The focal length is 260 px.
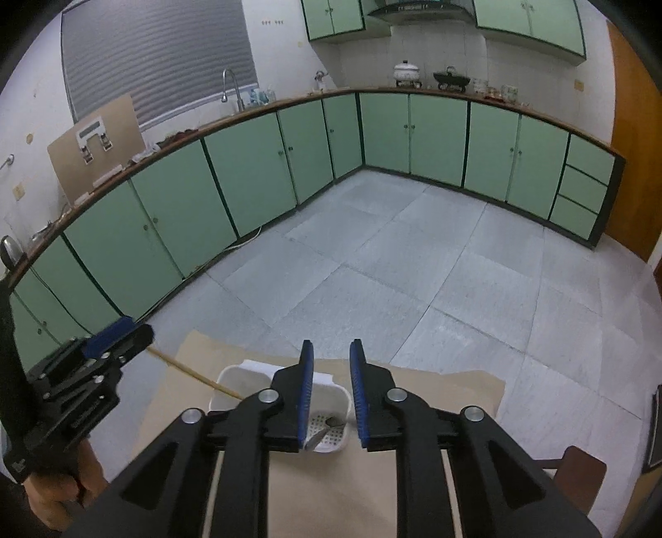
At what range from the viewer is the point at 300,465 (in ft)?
0.926

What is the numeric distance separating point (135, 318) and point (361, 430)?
1.574m

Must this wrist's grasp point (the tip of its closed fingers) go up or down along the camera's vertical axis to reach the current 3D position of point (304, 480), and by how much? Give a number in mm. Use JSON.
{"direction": "down", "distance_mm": 231}

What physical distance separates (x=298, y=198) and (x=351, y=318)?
105.3 centimetres

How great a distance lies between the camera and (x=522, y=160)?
1203 millimetres

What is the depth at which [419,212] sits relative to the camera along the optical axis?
1589 mm

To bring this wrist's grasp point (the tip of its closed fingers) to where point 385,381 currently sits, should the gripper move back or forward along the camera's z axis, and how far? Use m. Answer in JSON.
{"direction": "back", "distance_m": 0.039}

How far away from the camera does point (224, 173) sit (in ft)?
4.110

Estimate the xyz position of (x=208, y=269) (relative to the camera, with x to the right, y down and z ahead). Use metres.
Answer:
(-0.762, -0.078, 1.454)

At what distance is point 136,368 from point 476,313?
1.690 m

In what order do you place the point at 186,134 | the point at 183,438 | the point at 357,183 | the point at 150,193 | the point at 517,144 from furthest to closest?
1. the point at 357,183
2. the point at 517,144
3. the point at 186,134
4. the point at 150,193
5. the point at 183,438

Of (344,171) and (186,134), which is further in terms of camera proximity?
(344,171)

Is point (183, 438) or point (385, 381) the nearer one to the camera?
point (183, 438)

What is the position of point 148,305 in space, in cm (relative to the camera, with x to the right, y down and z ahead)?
(-105.9, 13.6, 119.2)

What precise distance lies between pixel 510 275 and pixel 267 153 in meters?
1.563

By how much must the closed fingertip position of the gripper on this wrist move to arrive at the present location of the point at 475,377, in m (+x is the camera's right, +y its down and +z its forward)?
(0.242, 0.124, 0.229)

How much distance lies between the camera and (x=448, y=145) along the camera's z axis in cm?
153.7

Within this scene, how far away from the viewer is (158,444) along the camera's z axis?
49 millimetres

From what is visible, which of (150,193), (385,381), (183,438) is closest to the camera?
(183,438)

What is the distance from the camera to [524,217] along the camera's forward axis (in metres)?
1.446

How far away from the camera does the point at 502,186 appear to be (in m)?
1.442

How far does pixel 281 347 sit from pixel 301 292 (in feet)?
1.013

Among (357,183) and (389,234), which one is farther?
(357,183)

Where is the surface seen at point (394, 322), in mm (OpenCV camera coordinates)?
(263, 169, 1035)

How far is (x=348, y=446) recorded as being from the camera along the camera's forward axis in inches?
11.66

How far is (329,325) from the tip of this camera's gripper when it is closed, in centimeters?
95.1

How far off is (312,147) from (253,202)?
60.2 cm
